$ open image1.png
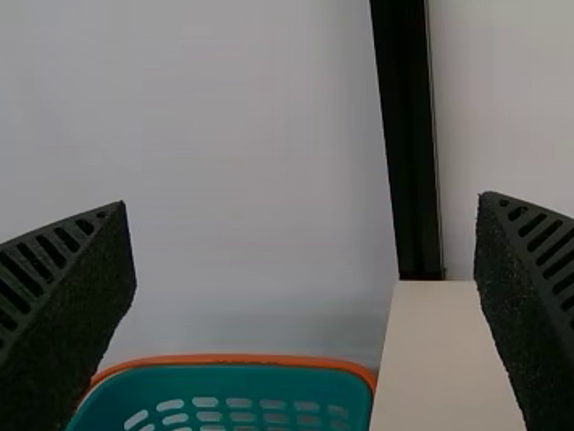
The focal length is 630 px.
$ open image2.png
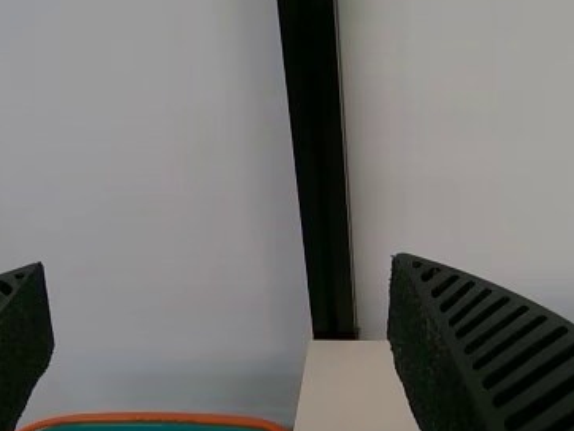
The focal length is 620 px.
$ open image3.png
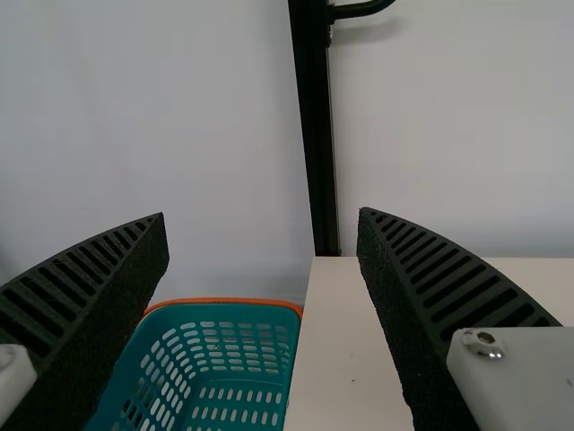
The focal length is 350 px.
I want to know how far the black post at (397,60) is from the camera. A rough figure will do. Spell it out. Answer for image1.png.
fifty centimetres

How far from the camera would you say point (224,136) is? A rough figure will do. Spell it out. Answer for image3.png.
fifty-six centimetres

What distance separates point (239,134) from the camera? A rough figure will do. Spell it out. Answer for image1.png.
sixty centimetres

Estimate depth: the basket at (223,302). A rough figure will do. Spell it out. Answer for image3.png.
fifty-nine centimetres

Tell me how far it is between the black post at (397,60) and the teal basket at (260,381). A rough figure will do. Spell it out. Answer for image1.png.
thirty-two centimetres

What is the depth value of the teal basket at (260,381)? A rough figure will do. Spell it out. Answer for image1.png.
sixty centimetres

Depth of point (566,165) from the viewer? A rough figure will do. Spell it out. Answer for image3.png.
fifty-one centimetres

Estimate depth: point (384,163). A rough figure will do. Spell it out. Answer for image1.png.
fifty-nine centimetres

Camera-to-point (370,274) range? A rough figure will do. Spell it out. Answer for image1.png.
sixty-seven centimetres

